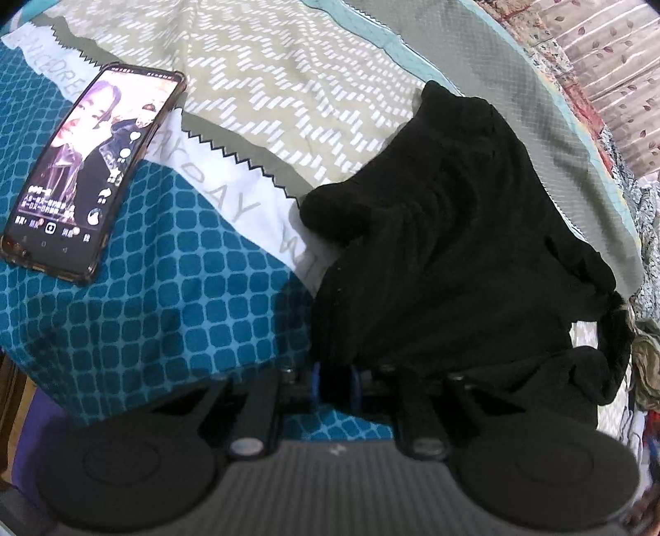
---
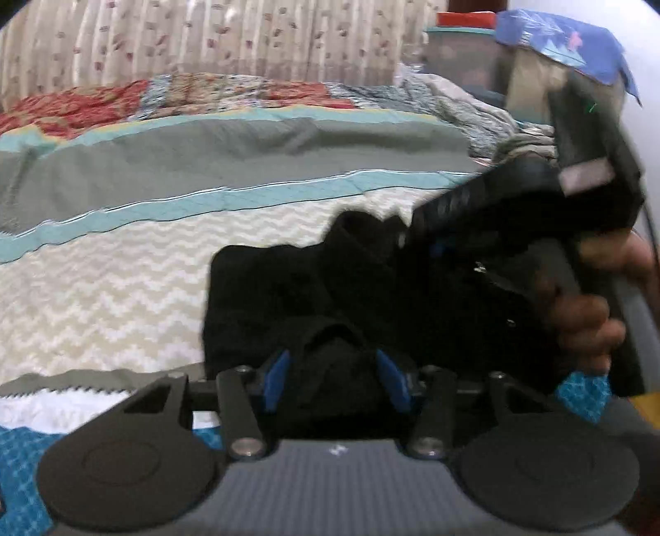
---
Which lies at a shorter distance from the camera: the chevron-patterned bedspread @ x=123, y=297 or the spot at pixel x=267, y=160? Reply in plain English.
Closer: the chevron-patterned bedspread @ x=123, y=297
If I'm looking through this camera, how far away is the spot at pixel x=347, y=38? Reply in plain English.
Estimated at 1136 mm.
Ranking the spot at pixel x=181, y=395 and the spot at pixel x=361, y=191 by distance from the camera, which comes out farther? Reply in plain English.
The spot at pixel x=361, y=191.
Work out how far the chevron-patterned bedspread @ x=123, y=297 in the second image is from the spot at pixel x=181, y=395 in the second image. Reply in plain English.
Close to 253 mm.
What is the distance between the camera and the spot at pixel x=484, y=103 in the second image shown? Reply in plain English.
Around 900 mm.
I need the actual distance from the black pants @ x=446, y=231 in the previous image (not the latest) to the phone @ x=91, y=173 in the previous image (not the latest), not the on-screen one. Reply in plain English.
About 258 mm apart.
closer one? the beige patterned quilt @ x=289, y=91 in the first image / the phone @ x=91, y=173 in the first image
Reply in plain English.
The phone, by the look of it.
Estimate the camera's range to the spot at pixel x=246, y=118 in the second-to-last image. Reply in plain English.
Maybe 197 mm.
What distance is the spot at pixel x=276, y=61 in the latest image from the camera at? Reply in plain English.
Around 1111 mm.
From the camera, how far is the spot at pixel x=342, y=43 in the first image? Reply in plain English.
That's 292 mm.
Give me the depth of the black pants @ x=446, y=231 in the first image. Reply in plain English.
Close to 230 mm.
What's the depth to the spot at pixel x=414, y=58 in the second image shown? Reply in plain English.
I'd estimate 1260 mm.
